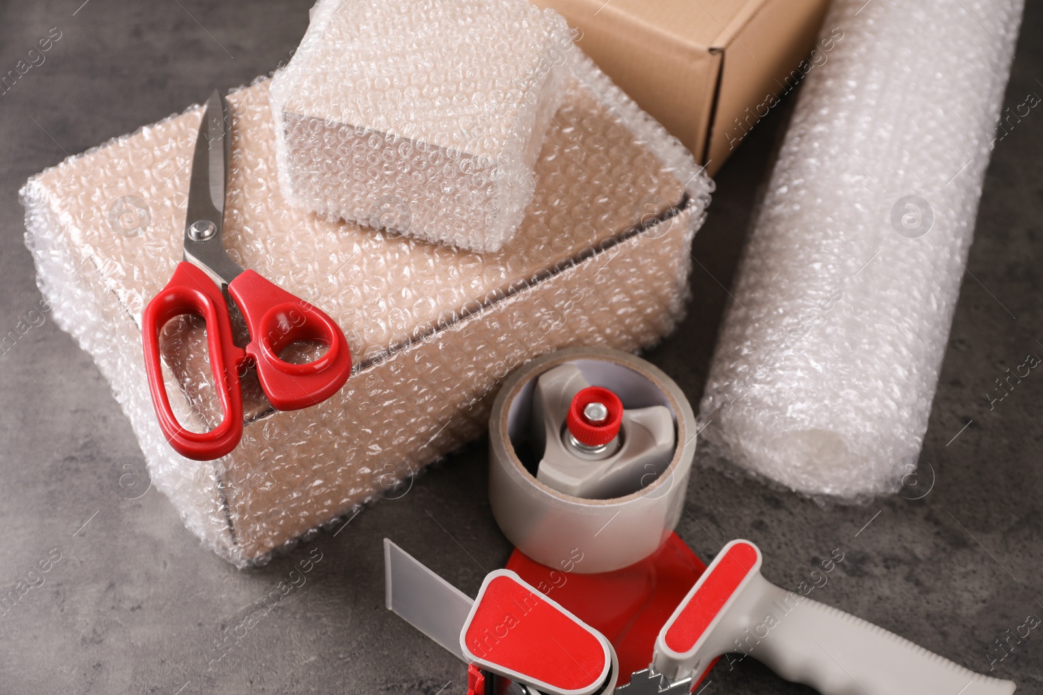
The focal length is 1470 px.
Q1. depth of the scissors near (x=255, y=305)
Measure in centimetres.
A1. 66.1 centimetres.

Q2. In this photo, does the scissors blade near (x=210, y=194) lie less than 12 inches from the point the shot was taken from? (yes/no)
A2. No.

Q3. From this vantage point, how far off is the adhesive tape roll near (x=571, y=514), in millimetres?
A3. 704 millimetres.

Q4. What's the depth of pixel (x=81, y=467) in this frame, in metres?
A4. 0.780 metres.

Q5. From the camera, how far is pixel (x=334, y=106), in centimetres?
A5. 68.1 centimetres.

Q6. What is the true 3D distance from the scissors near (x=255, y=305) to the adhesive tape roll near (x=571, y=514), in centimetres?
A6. 17.9 centimetres.

